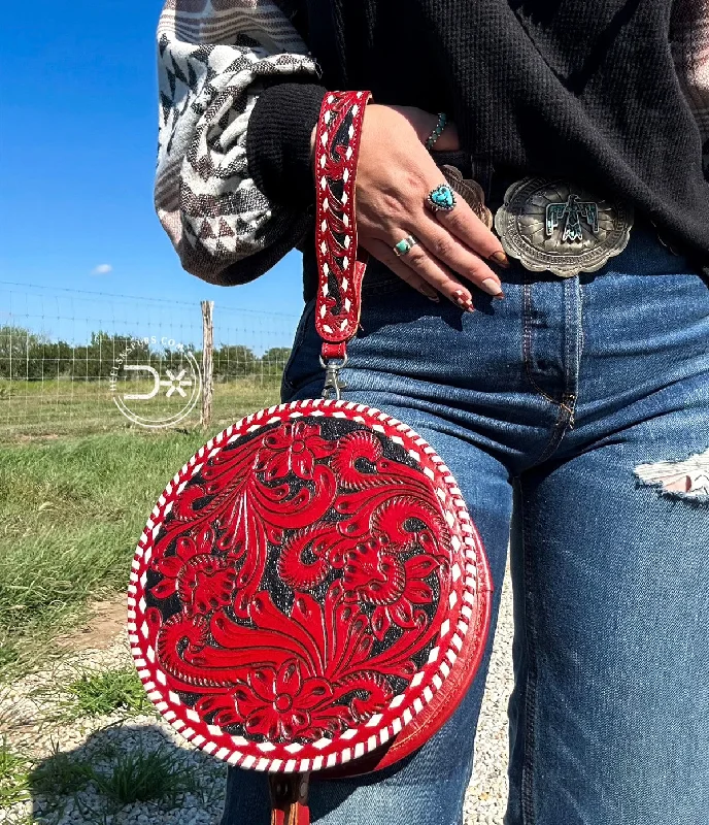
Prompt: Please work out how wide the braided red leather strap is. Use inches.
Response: 1.0 inches.

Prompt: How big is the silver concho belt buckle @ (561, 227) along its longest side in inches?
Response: 3.5 inches.

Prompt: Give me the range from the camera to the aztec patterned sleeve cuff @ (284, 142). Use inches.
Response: 29.2 inches.

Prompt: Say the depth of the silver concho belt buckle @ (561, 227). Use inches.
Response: 28.9 inches.

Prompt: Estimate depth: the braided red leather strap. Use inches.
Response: 29.0 inches.

